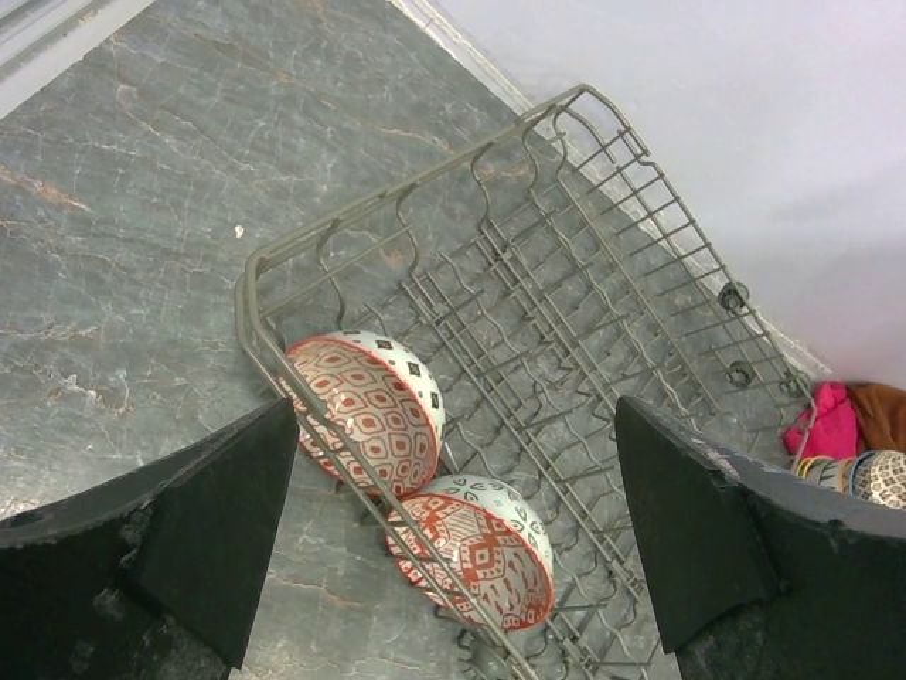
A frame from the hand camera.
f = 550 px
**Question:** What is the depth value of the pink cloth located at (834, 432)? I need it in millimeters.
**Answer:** about 755 mm

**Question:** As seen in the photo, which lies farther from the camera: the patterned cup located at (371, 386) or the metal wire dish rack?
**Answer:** the metal wire dish rack

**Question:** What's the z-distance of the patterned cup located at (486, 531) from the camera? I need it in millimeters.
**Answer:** about 399 mm

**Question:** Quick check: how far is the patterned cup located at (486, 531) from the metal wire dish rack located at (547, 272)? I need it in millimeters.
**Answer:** about 279 mm

